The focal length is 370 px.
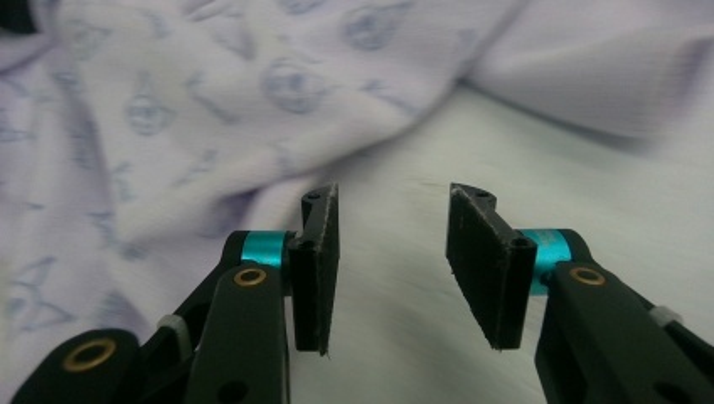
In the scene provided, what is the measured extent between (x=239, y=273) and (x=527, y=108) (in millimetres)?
138

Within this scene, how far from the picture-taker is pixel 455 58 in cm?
16.4

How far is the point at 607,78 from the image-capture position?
0.141 meters

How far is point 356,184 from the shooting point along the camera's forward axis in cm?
15.4

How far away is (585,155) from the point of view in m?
0.138

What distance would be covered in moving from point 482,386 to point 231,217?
0.101 metres

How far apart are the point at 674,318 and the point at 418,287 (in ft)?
0.237

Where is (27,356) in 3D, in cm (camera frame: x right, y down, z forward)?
(-12.4, 5.8, 13.8)

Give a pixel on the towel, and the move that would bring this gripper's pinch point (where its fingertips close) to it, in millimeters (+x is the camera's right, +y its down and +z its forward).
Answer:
(209, 101), offset (-70, -48, 39)

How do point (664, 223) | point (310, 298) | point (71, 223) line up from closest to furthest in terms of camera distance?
point (310, 298) → point (664, 223) → point (71, 223)

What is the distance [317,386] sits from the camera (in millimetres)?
117

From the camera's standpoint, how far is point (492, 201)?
9.0 centimetres

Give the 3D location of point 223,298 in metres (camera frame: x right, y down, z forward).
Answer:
(-0.023, 0.017, 0.063)

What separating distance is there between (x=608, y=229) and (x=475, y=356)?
6.2cm

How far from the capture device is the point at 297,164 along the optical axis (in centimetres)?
13.4

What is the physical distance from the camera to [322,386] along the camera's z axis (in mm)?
117

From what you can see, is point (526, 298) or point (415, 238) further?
point (415, 238)

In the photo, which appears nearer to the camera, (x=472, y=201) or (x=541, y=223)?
(x=472, y=201)
